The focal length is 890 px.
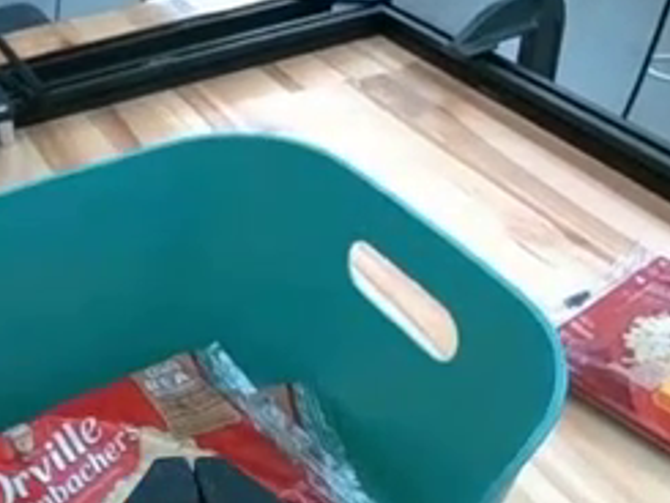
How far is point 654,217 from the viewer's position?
53.1cm

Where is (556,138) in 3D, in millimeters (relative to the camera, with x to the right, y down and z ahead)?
(130, -68, 607)

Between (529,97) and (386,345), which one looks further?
(529,97)

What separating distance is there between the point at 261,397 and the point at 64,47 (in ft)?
1.446

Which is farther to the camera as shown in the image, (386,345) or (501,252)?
(501,252)

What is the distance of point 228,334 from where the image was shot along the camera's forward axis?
37.2 centimetres

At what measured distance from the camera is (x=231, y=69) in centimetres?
68.2

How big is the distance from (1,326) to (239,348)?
0.102 metres

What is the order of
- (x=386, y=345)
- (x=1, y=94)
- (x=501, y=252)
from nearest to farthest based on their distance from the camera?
(x=386, y=345) → (x=501, y=252) → (x=1, y=94)

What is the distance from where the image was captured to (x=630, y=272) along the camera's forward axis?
46.8 centimetres

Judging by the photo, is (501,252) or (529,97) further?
(529,97)

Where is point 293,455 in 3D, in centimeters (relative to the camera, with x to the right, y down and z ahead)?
(-1.6, 7.5, 32.5)

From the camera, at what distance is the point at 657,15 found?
2.862m

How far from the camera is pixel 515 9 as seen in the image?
2.185 feet

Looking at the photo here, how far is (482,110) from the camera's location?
63.4 cm

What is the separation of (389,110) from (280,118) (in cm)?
7.3

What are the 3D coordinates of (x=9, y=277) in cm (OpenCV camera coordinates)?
(-11.8, 0.9, 30.8)

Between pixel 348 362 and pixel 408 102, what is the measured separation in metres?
0.341

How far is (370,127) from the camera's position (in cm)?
61.4

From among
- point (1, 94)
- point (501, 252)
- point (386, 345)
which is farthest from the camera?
point (1, 94)

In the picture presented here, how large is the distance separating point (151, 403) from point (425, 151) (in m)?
0.313

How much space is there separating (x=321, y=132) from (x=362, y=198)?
0.297 m

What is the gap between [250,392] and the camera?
13.49 inches
